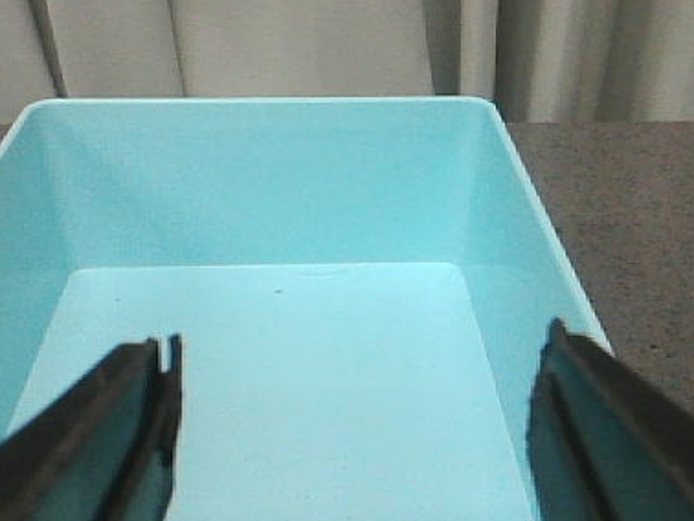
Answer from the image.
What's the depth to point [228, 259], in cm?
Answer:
51.5
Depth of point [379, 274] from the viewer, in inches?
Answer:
20.2
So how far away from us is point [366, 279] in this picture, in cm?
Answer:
50.9
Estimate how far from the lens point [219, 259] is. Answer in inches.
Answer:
20.3
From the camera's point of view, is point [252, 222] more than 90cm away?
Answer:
No.
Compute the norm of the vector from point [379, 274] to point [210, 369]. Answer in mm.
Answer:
118
